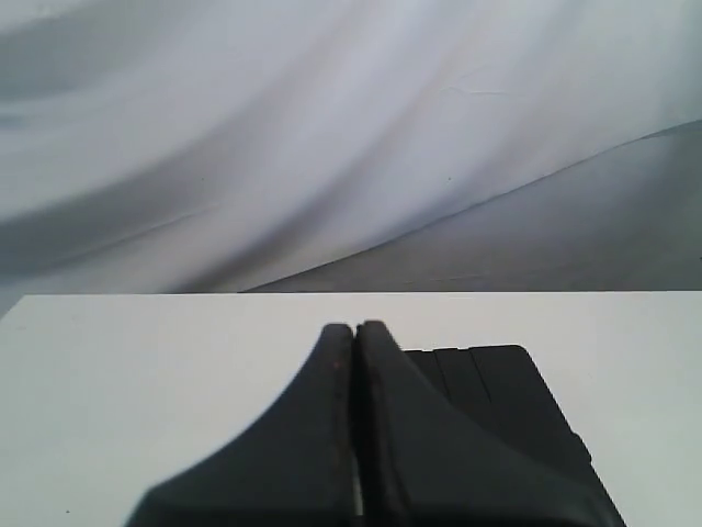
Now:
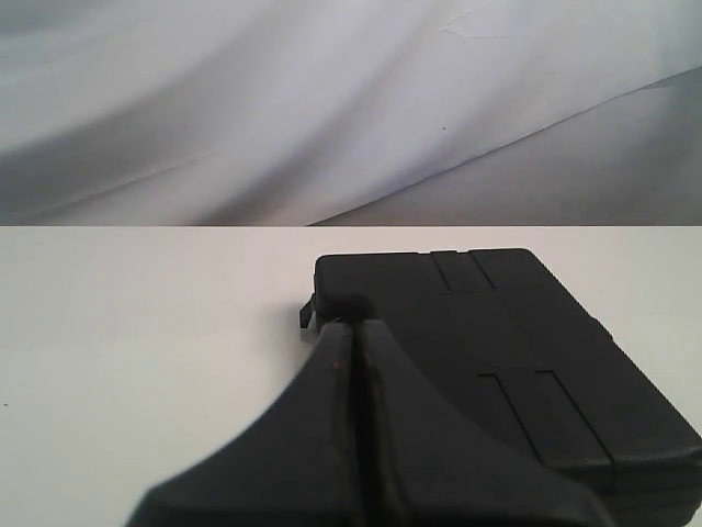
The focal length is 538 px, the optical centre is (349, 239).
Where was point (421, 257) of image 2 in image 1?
[425, 354]
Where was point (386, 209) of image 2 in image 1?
[395, 250]
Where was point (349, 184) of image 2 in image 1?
[359, 229]
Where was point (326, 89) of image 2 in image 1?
[336, 144]
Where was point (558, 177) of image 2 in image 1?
[560, 219]
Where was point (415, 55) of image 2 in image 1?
[421, 111]
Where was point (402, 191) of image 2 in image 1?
[409, 234]
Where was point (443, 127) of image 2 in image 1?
[449, 176]
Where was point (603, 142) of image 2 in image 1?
[604, 187]
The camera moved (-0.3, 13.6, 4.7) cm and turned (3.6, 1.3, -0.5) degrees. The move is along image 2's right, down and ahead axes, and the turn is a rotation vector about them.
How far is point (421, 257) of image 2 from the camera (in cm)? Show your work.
Same point in image 1: (425, 354)
Lens distortion: small
With the camera's turn undone = (425, 354) rotated by (-3.6, -1.3, 0.5) degrees = (413, 390)
Shift in y = 390 - 257 = 133 px
Pixels from centre = 390 - 239 = 151 px
Depth = (focal length * move down - pixels from centre * move ahead) / shift = (538 * 13.6 - 151 * 4.7) / 133 = (7316.8 - 709.7) / 133 = 6607.1 / 133 = 49.7 cm
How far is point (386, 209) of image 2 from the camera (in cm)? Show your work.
Same point in image 1: (395, 250)
Lens distortion: small
With the camera's turn undone = (395, 250) rotated by (-3.6, -1.3, 0.5) degrees = (383, 284)
Shift in y = 284 - 209 = 75 px
Pixels from centre = 284 - 239 = 45 px
Depth = (focal length * move down - pixels from centre * move ahead) / shift = (538 * 13.6 - 45 * 4.7) / 75 = (7316.8 - 211.5) / 75 = 7105.3 / 75 = 94.7 cm
